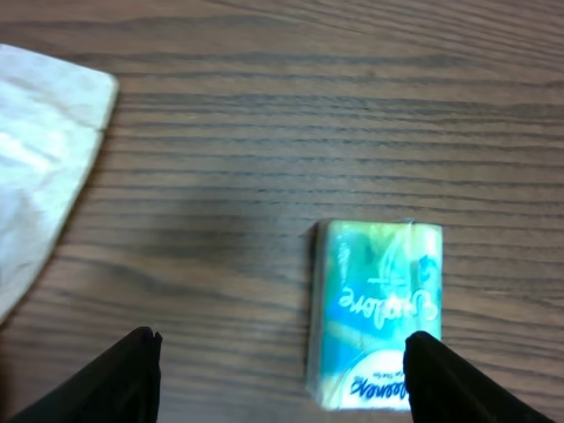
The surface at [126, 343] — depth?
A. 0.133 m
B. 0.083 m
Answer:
B
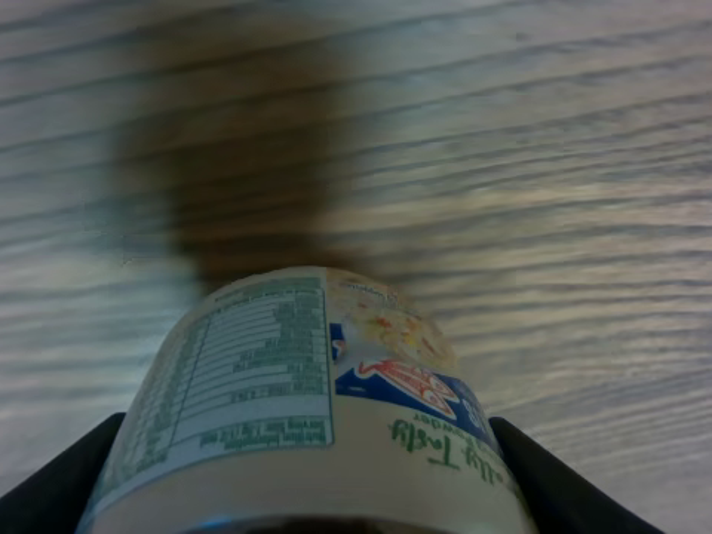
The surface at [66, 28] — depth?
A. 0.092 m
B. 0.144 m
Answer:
A
